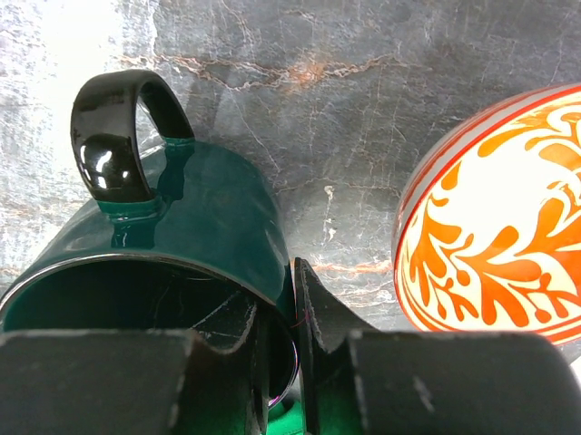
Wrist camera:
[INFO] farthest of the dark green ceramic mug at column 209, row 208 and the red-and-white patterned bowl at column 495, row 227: red-and-white patterned bowl
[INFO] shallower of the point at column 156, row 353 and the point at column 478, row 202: point at column 156, row 353
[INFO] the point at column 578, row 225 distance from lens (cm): 16
